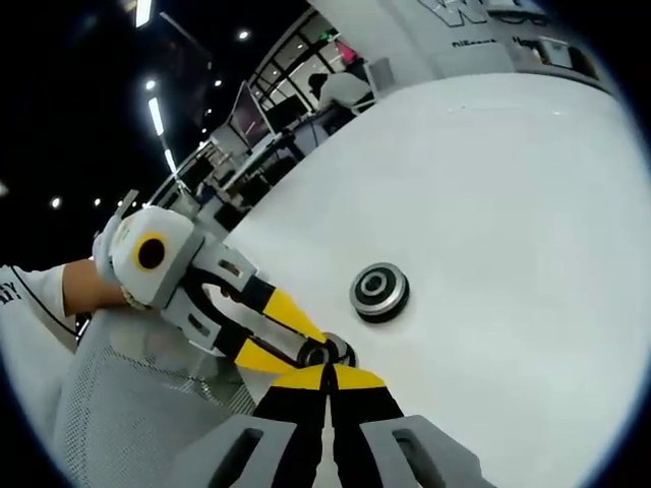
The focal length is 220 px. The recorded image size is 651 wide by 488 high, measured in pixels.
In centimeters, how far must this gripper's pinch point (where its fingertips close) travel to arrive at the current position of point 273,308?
5.2

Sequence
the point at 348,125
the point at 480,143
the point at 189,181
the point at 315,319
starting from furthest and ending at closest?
the point at 189,181 > the point at 348,125 > the point at 480,143 > the point at 315,319

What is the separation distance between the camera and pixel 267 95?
327.8cm

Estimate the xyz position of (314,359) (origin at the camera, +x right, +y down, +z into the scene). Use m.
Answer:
(-0.009, 0.070, 0.136)

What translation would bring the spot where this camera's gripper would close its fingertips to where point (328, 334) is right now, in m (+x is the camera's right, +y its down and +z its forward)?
(-0.004, -0.007, 0.021)

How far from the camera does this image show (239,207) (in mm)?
3346

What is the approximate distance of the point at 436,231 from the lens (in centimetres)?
17.5

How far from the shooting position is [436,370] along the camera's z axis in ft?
0.35

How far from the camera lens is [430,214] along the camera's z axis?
7.51 inches

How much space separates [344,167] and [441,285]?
12.85 inches

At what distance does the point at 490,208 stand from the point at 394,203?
111 mm

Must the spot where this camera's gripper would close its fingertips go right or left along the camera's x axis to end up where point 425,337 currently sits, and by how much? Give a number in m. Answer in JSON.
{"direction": "right", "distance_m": 0.060}

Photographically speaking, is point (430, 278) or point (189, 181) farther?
point (189, 181)

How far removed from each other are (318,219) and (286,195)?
20.4 cm

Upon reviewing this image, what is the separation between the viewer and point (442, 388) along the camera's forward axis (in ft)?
0.32

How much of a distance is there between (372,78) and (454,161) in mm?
1698

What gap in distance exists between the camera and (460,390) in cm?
8.9

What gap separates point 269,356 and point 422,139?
0.38m

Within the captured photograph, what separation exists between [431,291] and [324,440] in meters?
0.13

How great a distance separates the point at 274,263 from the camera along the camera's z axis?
299mm

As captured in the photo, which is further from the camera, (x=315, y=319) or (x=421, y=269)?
(x=315, y=319)

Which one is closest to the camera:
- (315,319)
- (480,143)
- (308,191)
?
(315,319)

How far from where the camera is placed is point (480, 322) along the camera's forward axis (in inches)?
4.21

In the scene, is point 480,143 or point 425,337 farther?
point 480,143

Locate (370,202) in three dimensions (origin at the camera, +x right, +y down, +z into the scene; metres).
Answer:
(0.054, -0.070, 0.262)

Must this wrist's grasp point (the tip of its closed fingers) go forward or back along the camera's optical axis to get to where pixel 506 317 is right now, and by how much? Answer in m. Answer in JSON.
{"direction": "back", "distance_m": 0.028}

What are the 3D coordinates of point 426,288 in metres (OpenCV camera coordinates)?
(0.073, 0.023, 0.147)
